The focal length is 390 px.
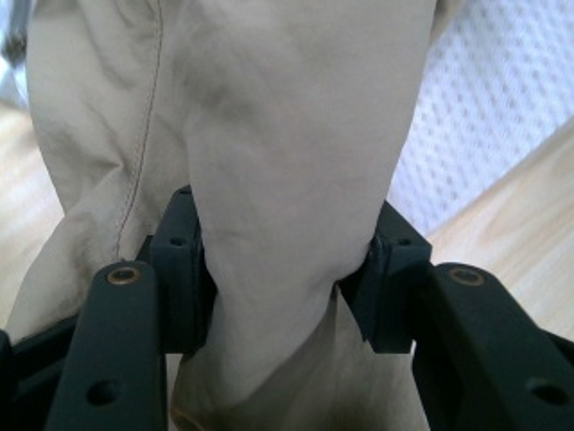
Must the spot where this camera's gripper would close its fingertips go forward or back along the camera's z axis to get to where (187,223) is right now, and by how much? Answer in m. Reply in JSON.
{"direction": "back", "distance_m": 0.034}

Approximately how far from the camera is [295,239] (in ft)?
0.234

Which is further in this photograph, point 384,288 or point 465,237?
point 465,237

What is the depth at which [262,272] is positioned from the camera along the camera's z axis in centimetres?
7.1

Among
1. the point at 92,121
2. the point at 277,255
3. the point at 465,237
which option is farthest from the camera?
the point at 465,237

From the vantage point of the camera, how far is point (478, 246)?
0.585 ft

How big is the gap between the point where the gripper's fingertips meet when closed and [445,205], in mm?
98

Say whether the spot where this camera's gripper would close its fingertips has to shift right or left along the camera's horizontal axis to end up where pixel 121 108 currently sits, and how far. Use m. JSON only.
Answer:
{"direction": "left", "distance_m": 0.043}

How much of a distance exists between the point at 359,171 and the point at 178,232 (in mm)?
36

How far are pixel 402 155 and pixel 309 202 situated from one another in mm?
124

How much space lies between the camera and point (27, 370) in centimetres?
5.6

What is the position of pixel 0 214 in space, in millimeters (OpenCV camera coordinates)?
(-113, 0, 143)

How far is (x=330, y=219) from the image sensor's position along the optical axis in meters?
0.073

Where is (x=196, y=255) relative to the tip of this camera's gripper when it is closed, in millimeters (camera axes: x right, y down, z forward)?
(-16, 6, -38)

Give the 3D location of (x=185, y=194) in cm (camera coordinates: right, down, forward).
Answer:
(-2.4, -0.5, 9.0)

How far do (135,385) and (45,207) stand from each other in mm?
130

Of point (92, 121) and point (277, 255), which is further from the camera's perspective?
point (92, 121)

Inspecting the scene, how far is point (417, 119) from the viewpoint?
0.608 feet

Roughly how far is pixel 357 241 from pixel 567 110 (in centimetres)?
14.4

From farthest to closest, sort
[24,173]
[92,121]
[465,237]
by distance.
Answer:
1. [465,237]
2. [24,173]
3. [92,121]

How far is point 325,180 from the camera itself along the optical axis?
0.233 feet

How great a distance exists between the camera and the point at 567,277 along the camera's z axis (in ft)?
0.600

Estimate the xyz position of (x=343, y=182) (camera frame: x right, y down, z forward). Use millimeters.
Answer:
(10, -6, 72)

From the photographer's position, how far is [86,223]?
0.312 ft

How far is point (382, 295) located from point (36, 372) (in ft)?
0.208

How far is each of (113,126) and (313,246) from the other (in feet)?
0.211
